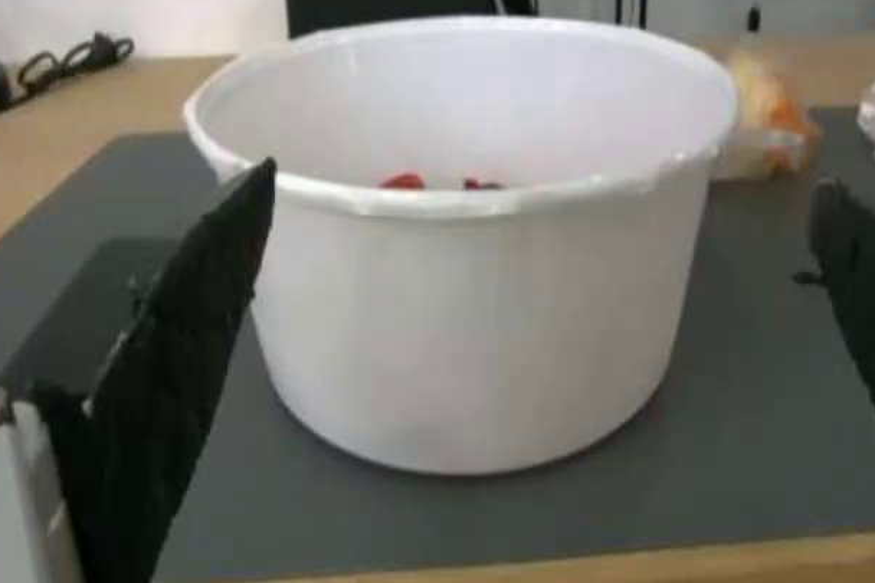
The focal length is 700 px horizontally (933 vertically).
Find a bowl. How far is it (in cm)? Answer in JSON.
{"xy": [464, 233], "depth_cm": 21.6}
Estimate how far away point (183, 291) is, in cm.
9.6
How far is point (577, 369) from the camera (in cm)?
25.0
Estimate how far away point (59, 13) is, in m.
0.793
